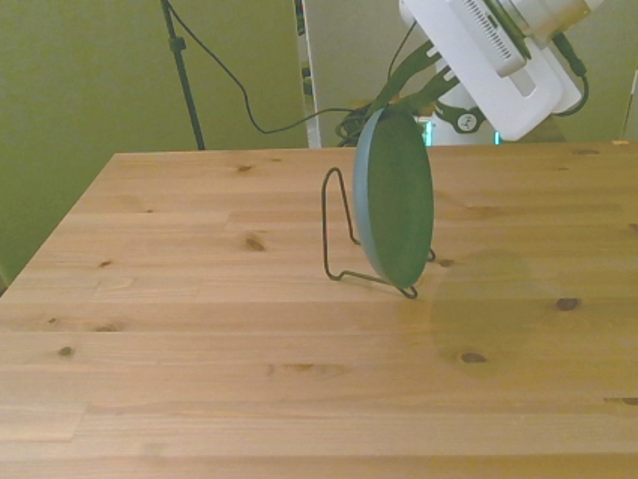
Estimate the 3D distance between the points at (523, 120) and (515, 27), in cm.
8.4
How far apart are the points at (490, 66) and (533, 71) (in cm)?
3.9
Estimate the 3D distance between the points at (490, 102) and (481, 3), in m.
0.09
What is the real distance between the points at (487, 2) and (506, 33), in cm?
3.3
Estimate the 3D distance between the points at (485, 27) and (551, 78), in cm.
7.4
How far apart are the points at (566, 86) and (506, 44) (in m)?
0.07
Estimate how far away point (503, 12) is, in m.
0.51
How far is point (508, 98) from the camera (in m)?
0.54
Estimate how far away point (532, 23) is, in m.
0.49
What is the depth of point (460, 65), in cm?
54.1
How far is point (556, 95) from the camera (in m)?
0.52
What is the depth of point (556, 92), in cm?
52.3
